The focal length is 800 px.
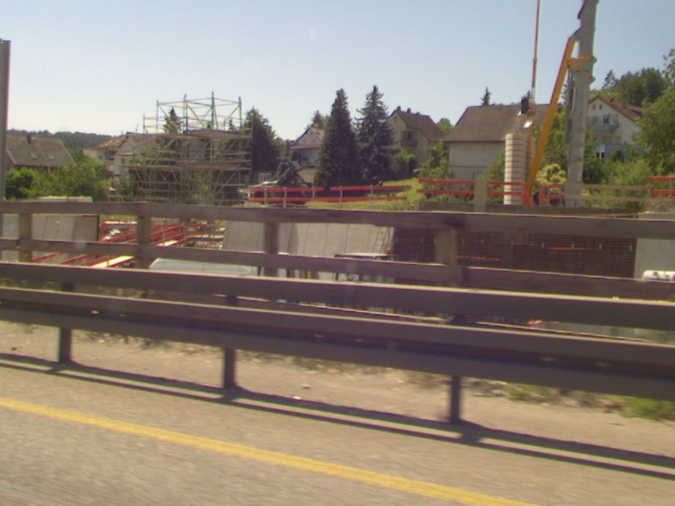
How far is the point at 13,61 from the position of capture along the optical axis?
49.0 ft

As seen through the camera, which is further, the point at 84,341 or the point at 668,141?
the point at 668,141

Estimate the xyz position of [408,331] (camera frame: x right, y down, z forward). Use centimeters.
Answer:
(66, 68, 737)

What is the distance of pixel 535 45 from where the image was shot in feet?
136

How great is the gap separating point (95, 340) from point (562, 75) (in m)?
36.5

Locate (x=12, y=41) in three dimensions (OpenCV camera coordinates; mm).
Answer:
(-6206, -3886, 14914)

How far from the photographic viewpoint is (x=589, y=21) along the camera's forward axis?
39855 millimetres

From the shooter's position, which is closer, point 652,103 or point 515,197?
point 515,197

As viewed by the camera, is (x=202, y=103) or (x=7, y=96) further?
(x=202, y=103)

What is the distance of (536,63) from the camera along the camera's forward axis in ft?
136

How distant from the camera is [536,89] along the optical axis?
4168 cm

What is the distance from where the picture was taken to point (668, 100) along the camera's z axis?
198 feet

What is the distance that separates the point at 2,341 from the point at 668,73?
81743 mm

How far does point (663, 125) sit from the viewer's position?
6149 centimetres

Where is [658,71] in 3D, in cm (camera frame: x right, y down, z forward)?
(3196, -1744, 7885)

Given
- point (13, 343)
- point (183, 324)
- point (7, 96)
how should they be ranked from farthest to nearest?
point (7, 96) → point (13, 343) → point (183, 324)

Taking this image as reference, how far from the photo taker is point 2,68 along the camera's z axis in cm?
1481

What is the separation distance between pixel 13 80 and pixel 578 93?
3165 centimetres

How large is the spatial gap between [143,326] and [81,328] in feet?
2.46

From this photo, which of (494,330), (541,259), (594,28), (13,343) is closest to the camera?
(494,330)

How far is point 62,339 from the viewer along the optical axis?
24.8 ft

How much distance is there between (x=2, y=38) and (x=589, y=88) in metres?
32.3

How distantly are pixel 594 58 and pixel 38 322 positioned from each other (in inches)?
1474
